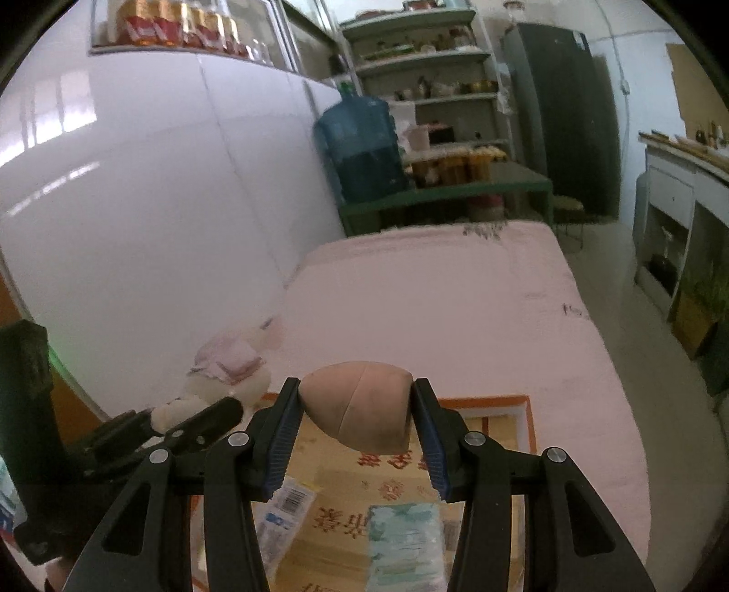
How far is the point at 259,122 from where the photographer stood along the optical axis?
1.764ft

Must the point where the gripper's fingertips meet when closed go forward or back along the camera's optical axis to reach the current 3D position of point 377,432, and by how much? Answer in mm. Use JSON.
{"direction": "back", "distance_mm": 27}

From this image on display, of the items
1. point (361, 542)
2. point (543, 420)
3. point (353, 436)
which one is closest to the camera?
point (353, 436)

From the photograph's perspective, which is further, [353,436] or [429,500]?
[429,500]

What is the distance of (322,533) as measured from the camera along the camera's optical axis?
17.8cm

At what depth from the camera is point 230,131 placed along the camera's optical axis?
44.4 centimetres

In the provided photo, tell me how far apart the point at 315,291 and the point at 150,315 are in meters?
0.294

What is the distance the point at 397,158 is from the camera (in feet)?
3.048

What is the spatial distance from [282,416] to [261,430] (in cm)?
1.0

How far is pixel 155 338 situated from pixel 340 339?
257 millimetres

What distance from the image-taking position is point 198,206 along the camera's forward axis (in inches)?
15.06

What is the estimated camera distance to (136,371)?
0.261 metres

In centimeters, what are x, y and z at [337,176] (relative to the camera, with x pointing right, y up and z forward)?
(-8.3, 52.2, 99.9)

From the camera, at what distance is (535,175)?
32.78 inches

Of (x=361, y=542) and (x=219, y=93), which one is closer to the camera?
(x=361, y=542)

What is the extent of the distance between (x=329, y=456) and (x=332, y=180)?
98.1 centimetres

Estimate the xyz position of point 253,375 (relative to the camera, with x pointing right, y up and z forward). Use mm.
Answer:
(-70, -42, 174)

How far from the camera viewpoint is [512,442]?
201mm

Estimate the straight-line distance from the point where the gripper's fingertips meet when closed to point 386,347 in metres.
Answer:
0.223

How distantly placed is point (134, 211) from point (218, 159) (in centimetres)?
21.9

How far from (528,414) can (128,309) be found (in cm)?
43.7

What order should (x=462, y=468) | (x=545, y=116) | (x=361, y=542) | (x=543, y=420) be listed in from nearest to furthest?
(x=462, y=468)
(x=361, y=542)
(x=543, y=420)
(x=545, y=116)

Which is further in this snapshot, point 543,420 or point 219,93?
point 219,93

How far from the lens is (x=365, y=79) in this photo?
1.575 meters

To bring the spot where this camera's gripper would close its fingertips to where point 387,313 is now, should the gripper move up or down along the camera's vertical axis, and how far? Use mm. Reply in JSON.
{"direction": "up", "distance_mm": 33}

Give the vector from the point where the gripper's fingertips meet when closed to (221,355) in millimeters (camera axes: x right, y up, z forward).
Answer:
(-95, 7, 44)

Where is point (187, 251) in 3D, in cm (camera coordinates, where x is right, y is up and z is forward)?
(-25.9, 9.2, 36.3)
